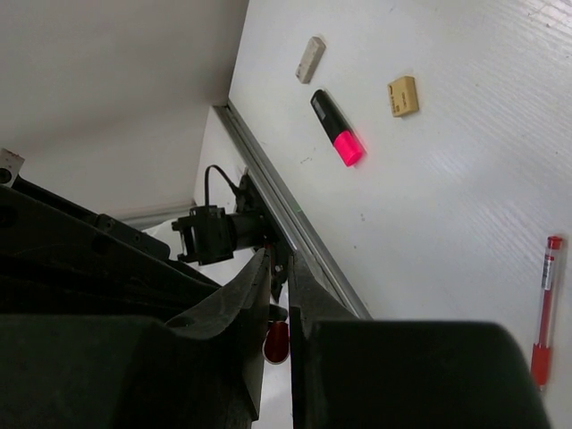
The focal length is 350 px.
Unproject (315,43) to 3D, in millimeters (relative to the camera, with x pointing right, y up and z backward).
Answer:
(25, 201, -417)

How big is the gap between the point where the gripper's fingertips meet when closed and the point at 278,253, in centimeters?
42.0

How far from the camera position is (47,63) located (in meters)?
0.53

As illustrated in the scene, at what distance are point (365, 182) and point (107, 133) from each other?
52.8cm

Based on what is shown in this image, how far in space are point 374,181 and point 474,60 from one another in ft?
0.49

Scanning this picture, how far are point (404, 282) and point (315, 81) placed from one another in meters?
0.26

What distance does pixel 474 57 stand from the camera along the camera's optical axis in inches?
10.76

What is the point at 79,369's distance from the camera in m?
0.03

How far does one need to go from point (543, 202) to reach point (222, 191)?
23.55 inches

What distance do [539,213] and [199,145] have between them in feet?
2.25

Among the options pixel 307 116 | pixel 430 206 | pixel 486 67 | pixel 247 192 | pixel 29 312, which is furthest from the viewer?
pixel 247 192

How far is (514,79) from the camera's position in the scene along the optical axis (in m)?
0.25

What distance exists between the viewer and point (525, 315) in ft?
0.88

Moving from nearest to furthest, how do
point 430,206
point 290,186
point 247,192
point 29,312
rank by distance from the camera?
point 29,312 → point 430,206 → point 290,186 → point 247,192

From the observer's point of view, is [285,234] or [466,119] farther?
[285,234]

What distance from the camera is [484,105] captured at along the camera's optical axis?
272 millimetres

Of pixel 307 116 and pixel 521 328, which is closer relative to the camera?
pixel 521 328

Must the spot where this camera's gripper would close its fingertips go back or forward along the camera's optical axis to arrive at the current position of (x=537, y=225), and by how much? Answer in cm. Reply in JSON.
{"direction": "forward", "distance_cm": 10.3}

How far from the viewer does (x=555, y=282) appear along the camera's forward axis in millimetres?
248

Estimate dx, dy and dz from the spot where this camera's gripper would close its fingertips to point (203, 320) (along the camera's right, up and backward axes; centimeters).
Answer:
(-1.4, -0.4, 7.4)

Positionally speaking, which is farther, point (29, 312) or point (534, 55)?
point (534, 55)

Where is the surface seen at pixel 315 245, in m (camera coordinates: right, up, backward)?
(0.030, -0.047, -0.493)

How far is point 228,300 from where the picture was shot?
8.9cm

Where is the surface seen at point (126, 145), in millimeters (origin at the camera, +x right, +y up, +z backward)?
(-338, 135, -705)

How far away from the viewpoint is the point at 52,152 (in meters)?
0.64

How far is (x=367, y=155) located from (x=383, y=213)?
0.07 metres

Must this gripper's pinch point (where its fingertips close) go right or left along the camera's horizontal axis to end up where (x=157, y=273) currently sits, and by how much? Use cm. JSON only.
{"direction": "left", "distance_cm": 4.9}
